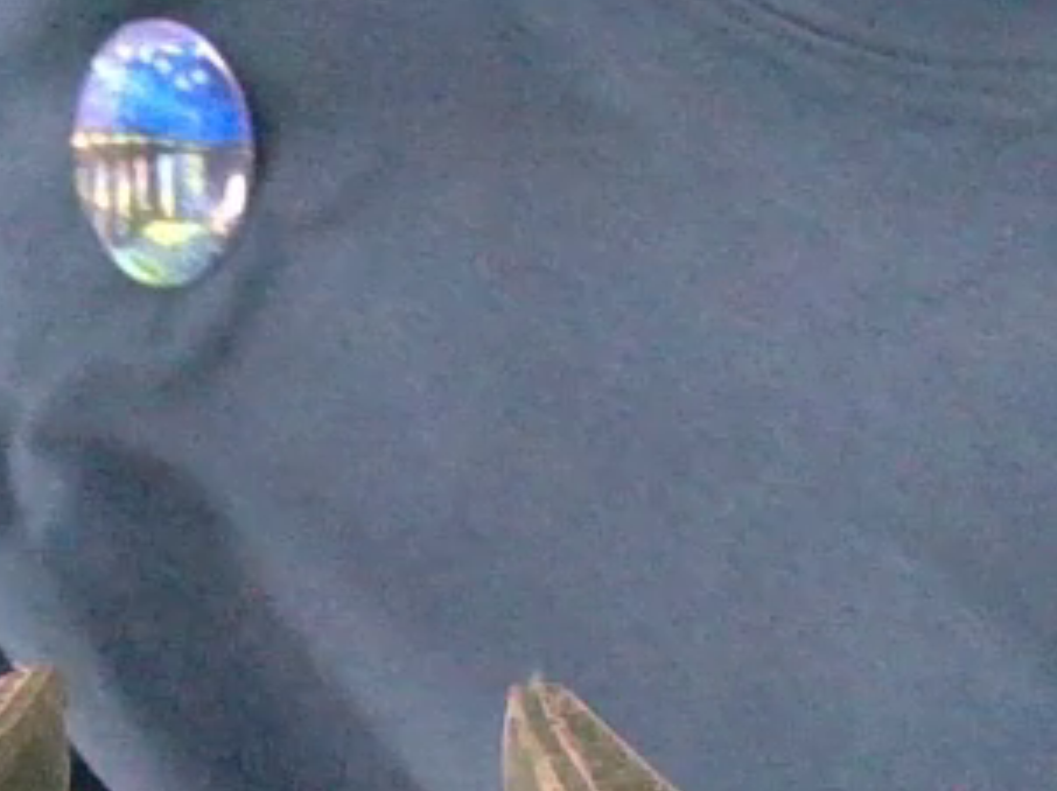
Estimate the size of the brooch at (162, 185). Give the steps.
Actual size ~ 4.4 cm
Opposite edges: (162, 19), (162, 288)
Size in the image = 288 - 19 = 269 px
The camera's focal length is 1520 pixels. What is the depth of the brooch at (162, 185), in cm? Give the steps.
Depth = focal length * actual size / size in the image = 1520 * 4.4 / 269 = 24.9 cm
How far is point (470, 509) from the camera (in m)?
0.230
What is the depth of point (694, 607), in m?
0.209
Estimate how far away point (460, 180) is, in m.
0.222
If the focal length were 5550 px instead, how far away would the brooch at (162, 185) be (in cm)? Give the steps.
Depth = focal length * actual size / size in the image = 5550 * 4.4 / 269 = 90.8 cm
